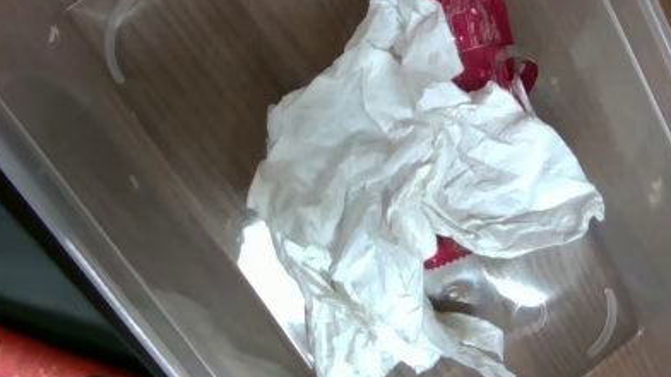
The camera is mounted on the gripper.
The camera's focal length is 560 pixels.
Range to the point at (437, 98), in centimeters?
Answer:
It's about 21.4 cm away.
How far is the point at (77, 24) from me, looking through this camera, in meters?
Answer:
Roughly 0.245 m from the viewpoint.
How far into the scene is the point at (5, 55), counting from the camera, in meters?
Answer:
The depth is 0.242 m.
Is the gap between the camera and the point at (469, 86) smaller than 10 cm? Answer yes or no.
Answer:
No.
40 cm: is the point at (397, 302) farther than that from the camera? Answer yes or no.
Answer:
No.
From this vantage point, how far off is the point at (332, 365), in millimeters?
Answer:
I'd estimate 255 mm.
